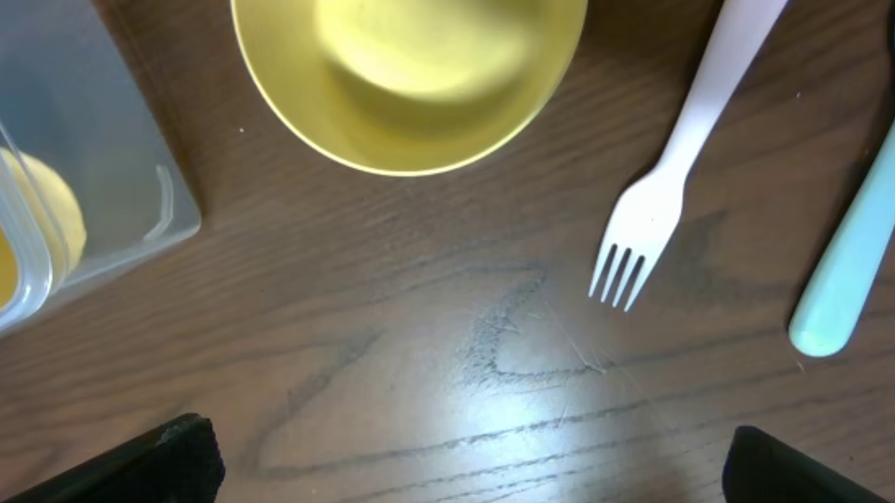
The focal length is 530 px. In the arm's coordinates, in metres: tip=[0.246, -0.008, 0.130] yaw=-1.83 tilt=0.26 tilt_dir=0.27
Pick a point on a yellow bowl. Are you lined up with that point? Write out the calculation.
Yellow bowl: pixel (409, 67)
Going straight down, the gripper lands at: (509, 284)
Gap right in the picture ≈ -0.043 m
Gap up in the picture ≈ 0.091 m
Picture right, in the arm's axes = (cos(yaw), sin(yaw)) = (cos(-1.83), sin(-1.83)) = (-0.256, -0.967)
Picture up, in the arm's axes = (-sin(yaw), cos(yaw)) = (0.967, -0.256)
Move = gap right × picture right + gap up × picture up = -0.043 × (-0.256, -0.967) + 0.091 × (0.967, -0.256) = (0.099, 0.018) m
New position = tip + move = (0.246, -0.008) + (0.099, 0.018) = (0.345, 0.010) m
Distance to move = √(0.099² + 0.018²) = 0.101 m
Lined up (within 0.02 m)? 0.101 ≥ 0.02, so no
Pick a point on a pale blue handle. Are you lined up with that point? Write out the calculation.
Pale blue handle: pixel (830, 306)
Going straight down, the gripper lands at: (509, 284)
Gap right in the picture ≈ 0.129 m
Gap up in the picture ≈ -0.002 m
Picture right, in the arm's axes = (cos(yaw), sin(yaw)) = (cos(-1.83), sin(-1.83)) = (-0.256, -0.967)
Picture up, in the arm's axes = (-sin(yaw), cos(yaw)) = (0.967, -0.256)
Move = gap right × picture right + gap up × picture up = 0.129 × (-0.256, -0.967) + (-0.002) × (0.967, -0.256) = (-0.035, -0.124) m
New position = tip + move = (0.246, -0.008) + (-0.035, -0.124) = (0.211, -0.132) m
Distance to move = √((-0.035)² + (-0.124)²) = 0.129 m
Lined up (within 0.02 m)? 0.129 ≥ 0.02, so no
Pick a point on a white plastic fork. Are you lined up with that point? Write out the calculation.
White plastic fork: pixel (649, 209)
Going straight down, the gripper lands at: (509, 284)
Gap right in the picture ≈ 0.056 m
Gap up in the picture ≈ 0.035 m
Picture right, in the arm's axes = (cos(yaw), sin(yaw)) = (cos(-1.83), sin(-1.83)) = (-0.256, -0.967)
Picture up, in the arm's axes = (-sin(yaw), cos(yaw)) = (0.967, -0.256)
Move = gap right × picture right + gap up × picture up = 0.056 × (-0.256, -0.967) + 0.035 × (0.967, -0.256) = (0.020, -0.063) m
New position = tip + move = (0.246, -0.008) + (0.020, -0.063) = (0.266, -0.071) m
Distance to move = √(0.020² + (-0.063)²) = 0.066 m
Lined up (within 0.02 m)? 0.066 ≥ 0.02, so no
